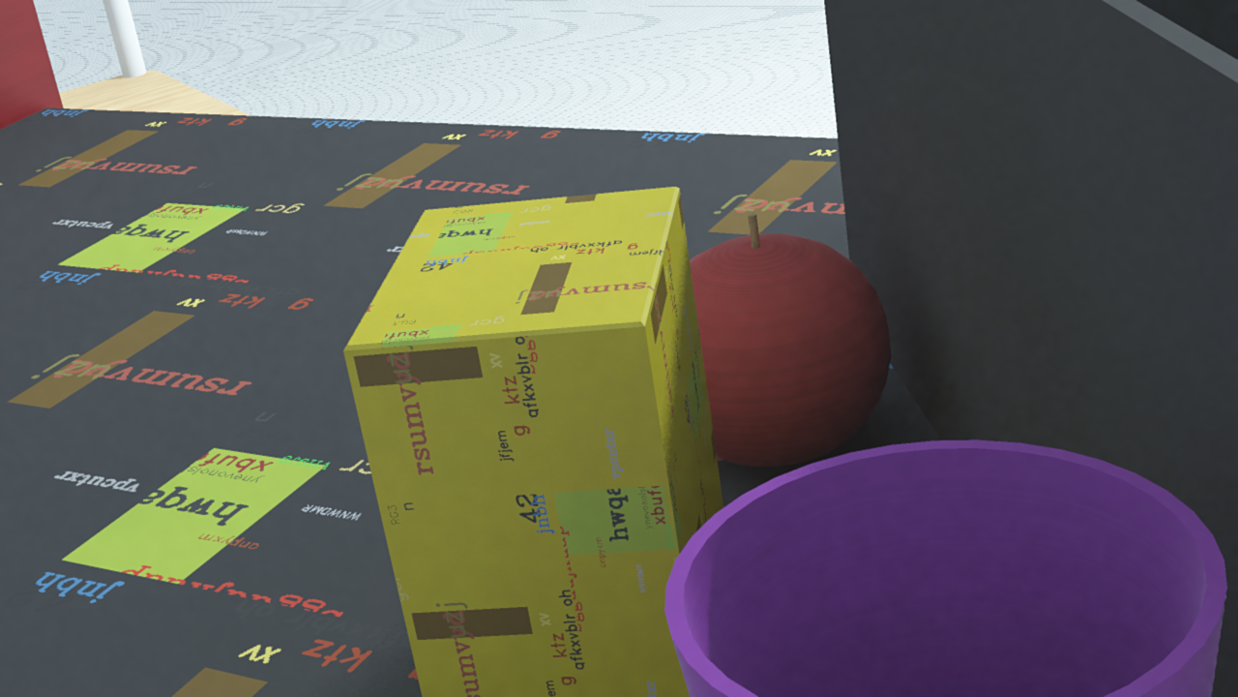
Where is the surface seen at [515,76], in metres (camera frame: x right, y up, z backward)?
(-0.204, 0.532, -3.633)

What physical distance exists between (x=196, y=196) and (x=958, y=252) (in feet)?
1.565

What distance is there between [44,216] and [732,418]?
473mm

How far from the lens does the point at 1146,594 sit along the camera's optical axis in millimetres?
314

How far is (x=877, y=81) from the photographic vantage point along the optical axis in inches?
21.80

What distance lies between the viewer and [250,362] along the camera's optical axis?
2.257ft

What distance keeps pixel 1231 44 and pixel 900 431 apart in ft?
0.610

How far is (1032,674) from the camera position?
0.341m

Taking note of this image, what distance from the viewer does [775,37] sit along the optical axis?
11.886 feet

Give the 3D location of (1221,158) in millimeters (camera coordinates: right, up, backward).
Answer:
(103, 32, -317)

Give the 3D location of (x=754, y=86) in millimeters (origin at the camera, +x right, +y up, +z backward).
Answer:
(246, 474, -3354)

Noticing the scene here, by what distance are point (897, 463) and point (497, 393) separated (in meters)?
0.088

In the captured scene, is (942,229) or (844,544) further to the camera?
(942,229)

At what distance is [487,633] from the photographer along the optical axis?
40.5 centimetres

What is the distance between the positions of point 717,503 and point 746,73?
3.034 m

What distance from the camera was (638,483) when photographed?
1.258ft

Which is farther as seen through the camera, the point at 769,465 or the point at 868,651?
the point at 769,465

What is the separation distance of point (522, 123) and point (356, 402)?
9.854 feet

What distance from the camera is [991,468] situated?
1.087ft

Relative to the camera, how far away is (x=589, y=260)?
40.1cm

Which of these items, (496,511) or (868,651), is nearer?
(868,651)

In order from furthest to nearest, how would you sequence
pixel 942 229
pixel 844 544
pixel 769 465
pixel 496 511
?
pixel 769 465 > pixel 942 229 > pixel 496 511 > pixel 844 544

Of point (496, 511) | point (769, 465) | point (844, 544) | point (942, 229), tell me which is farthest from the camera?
point (769, 465)
